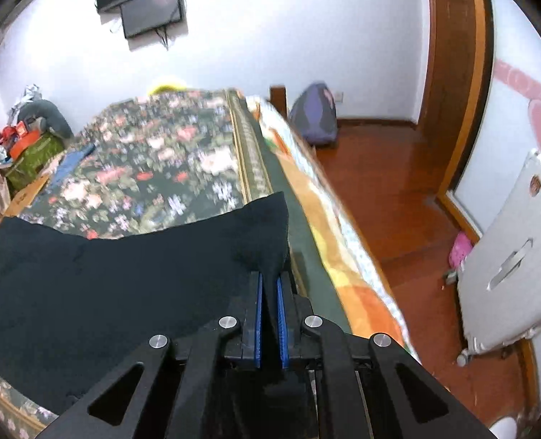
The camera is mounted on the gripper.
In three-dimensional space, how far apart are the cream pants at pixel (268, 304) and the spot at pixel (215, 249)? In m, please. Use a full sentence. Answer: I don't see the cream pants anywhere in the frame.
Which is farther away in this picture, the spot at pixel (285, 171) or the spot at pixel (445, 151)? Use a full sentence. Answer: From the camera's viewpoint, the farther of the spot at pixel (285, 171) and the spot at pixel (445, 151) is the spot at pixel (445, 151).
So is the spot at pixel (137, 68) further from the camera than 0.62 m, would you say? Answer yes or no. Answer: Yes
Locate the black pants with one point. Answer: (129, 274)
